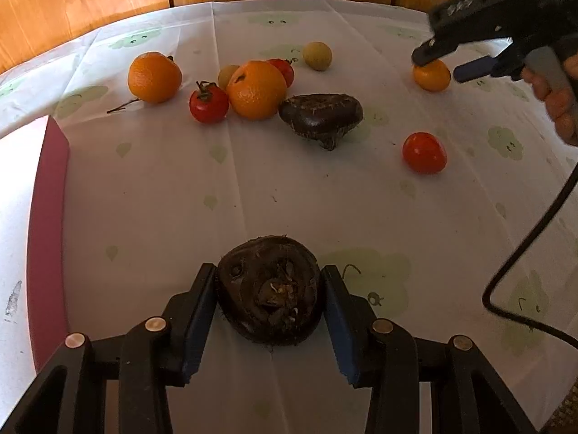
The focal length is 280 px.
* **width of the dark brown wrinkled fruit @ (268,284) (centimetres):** 4.0
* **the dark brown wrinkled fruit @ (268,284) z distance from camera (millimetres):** 99
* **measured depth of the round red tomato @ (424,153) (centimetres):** 15.3
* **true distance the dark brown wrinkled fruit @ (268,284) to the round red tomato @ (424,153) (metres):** 0.126
